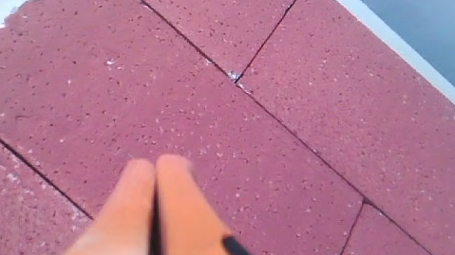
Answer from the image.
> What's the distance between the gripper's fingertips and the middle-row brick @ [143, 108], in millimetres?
150mm
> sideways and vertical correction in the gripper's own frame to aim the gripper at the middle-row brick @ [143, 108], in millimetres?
left by 8mm and down by 43mm
